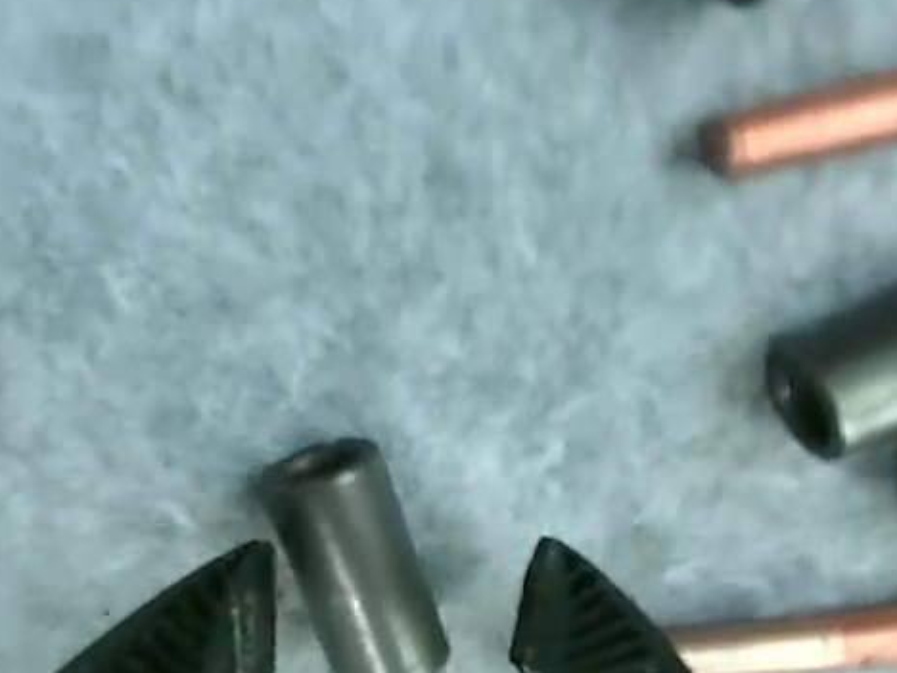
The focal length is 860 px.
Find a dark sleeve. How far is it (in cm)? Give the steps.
Pixel: (353, 562)
Endpoints: (301, 595), (414, 548)
Size in the image = √((414 - 301)² + (595 - 548)²) = 122 px
True size ≈ 1.7 cm
Depth = focal length · true size / size in the image = 860 · 1.7 / 122 = 12.0 cm
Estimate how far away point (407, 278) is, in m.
0.123
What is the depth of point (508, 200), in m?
0.121
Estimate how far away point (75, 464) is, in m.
0.125
